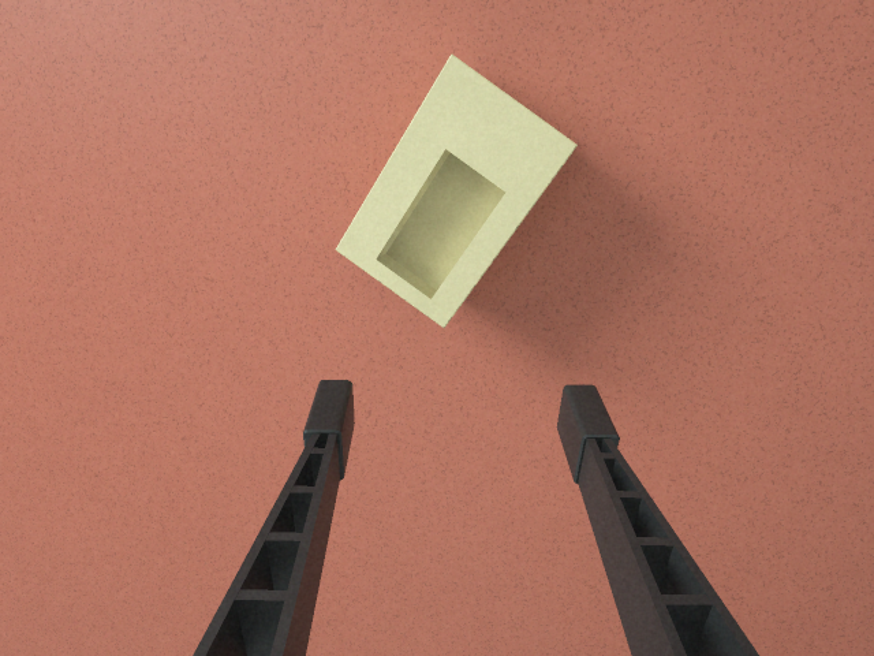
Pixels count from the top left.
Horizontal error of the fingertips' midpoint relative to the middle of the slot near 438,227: 1.8 inches
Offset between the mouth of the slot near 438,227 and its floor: 0.6 inches
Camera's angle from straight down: 21°
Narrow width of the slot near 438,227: 1.2 inches
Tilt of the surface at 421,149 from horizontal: 0°
